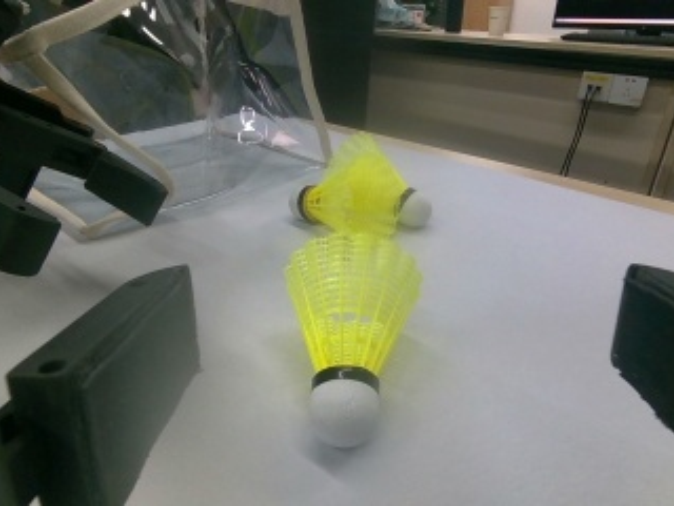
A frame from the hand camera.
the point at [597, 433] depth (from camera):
0.178 metres.
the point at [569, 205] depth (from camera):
0.388 metres.
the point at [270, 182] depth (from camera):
0.430 metres.
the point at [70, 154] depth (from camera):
0.238 metres.
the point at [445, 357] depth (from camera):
0.220 metres.
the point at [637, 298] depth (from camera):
0.081 metres.
